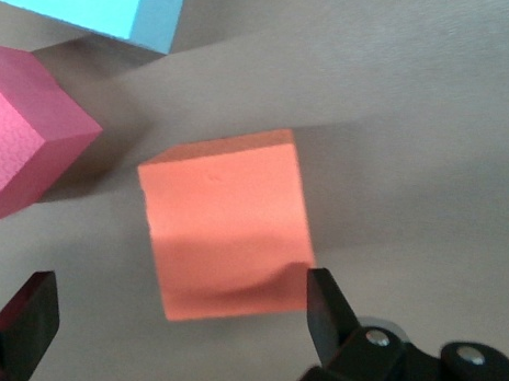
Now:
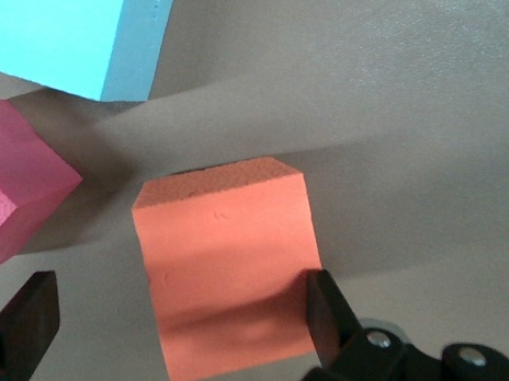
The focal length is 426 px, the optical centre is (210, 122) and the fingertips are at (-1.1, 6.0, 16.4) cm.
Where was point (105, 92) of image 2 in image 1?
[134, 33]
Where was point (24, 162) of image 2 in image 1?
[50, 106]
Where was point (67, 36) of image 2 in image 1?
out of view
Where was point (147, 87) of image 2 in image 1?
[169, 39]
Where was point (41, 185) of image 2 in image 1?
[66, 127]
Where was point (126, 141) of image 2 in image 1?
[146, 94]
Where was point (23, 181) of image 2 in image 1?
[50, 121]
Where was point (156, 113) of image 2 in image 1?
[176, 66]
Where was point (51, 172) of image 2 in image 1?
[74, 118]
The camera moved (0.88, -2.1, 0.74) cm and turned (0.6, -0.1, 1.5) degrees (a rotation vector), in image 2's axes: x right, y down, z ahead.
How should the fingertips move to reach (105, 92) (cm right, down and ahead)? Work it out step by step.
Same point in image 1: (134, 33)
Lens distortion: small
With the camera's turn undone = (134, 33) rotated by (-0.6, 0.1, -1.5) degrees = (133, 40)
Disparity in y = 40 − 92 = -52 px
Pixels from centre = 40 − 122 = -82 px
Depth = (focal length × move down − pixels from centre × move ahead) ÷ disparity = (426 × (-2.1) − (-82) × 0.74) ÷ (-52) = (-894.6 − (-60.68)) ÷ (-52) = -833.92 ÷ (-52) = 16.0 cm
Right of the camera = (x − centre x) × depth ÷ focal length = (105 − 210) × 16.0 ÷ 426 = -3.9 cm
Down from the camera = (y − centre y) × depth ÷ focal length = (92 − 122) × 16.0 ÷ 426 = -1.1 cm
Offset = (right, down, depth) − fingertips = (-3.9, -1.1, 16.0) − (-1.1, 6.0, 16.4) = (-2.8, -7.1, -0.4) cm
Between the fingers? no
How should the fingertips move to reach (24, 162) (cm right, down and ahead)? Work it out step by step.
Same point in image 1: (50, 106)
Lens distortion: small
With the camera's turn undone = (50, 106) rotated by (-0.6, 0.1, -1.5) degrees = (51, 115)
Disparity in y = 115 − 162 = -47 px
Pixels from centre = 115 − 122 = -7 px
Depth = (focal length × move down − pixels from centre × move ahead) ÷ disparity = (426 × (-2.1) − (-7) × 0.74) ÷ (-47) = (-894.6 − (-5.18)) ÷ (-47) = -889.42 ÷ (-47) = 18.9 cm
Right of the camera = (x − centre x) × depth ÷ focal length = (24 − 210) × 18.9 ÷ 426 = -8.3 cm
Down from the camera = (y − centre y) × depth ÷ focal length = (162 − 122) × 18.9 ÷ 426 = 1.8 cm
Offset = (right, down, depth) − fingertips = (-8.3, 1.8, 18.9) − (-1.1, 6.0, 16.4) = (-7.2, -4.2, 2.5) cm
Between the fingers? no
